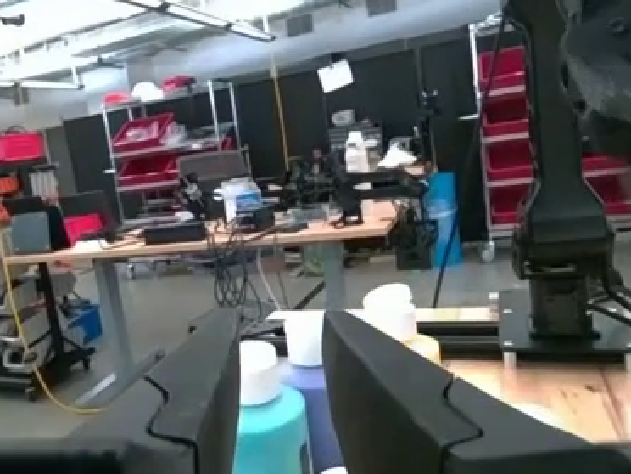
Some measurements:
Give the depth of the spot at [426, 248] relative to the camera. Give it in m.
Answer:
2.31 m
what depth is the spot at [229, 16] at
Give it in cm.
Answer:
482 cm
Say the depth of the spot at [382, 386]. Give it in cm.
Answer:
8 cm
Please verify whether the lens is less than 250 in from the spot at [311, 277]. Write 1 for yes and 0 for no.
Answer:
1
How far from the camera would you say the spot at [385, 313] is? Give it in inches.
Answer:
13 in
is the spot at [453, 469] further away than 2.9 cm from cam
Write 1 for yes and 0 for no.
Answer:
1
